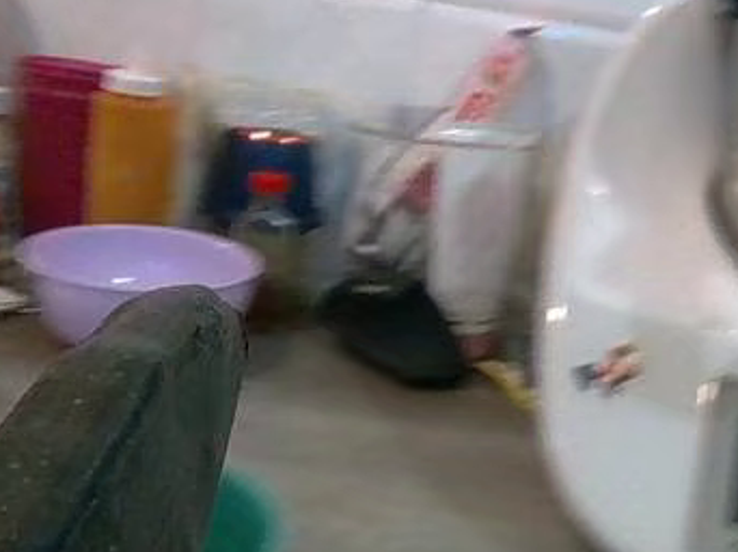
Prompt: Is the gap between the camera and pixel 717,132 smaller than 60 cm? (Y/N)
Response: Y

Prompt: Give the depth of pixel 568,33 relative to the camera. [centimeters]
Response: 63.6 cm

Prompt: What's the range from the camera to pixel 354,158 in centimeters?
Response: 63.9 cm

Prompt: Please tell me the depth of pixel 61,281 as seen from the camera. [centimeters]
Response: 49.7 cm

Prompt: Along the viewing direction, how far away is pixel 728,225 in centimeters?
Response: 43.1 cm

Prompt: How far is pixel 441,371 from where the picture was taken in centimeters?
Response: 55.9 cm

